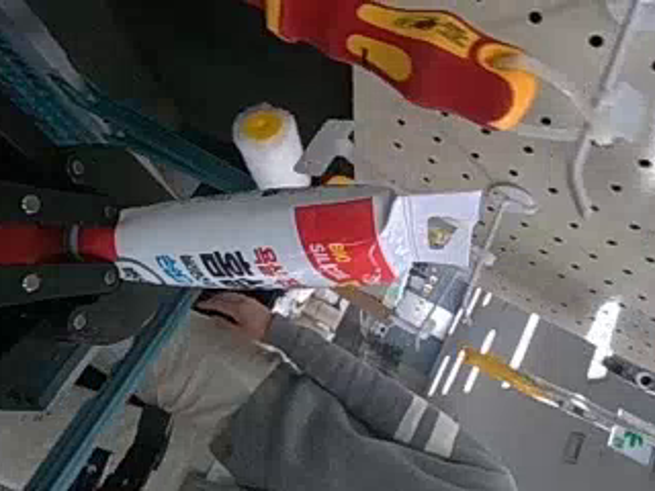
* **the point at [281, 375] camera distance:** 90.9 cm.
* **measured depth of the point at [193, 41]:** 40.4 cm.
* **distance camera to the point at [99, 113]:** 26.0 cm.
